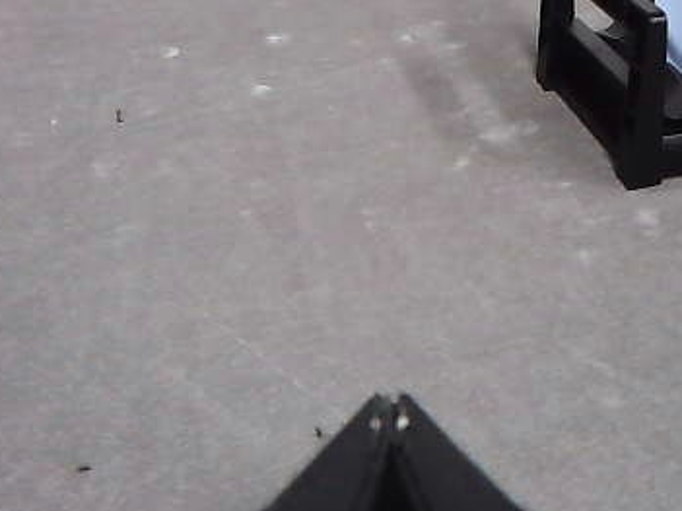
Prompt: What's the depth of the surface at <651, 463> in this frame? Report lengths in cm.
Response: 25.8

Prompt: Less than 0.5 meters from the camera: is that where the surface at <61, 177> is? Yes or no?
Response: Yes.

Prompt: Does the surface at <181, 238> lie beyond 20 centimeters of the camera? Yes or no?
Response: Yes.

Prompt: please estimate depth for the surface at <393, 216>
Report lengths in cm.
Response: 37.6

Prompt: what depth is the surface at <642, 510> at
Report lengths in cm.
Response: 24.5

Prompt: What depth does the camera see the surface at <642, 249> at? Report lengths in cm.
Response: 34.3

